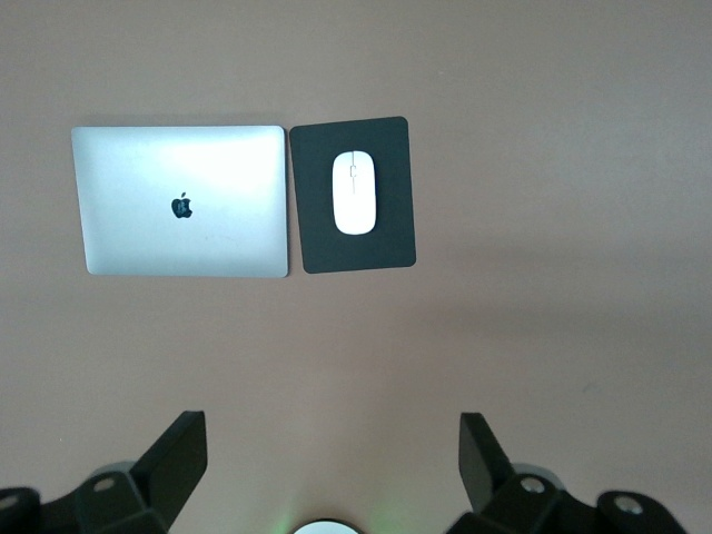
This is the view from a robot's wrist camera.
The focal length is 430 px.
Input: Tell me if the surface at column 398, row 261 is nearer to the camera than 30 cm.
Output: No
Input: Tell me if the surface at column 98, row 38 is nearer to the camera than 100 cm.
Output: Yes
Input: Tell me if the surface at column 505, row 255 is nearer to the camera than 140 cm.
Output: Yes
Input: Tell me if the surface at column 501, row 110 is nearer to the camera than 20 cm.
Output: No
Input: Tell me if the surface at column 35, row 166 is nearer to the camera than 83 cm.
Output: Yes
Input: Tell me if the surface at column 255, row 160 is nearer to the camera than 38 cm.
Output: No
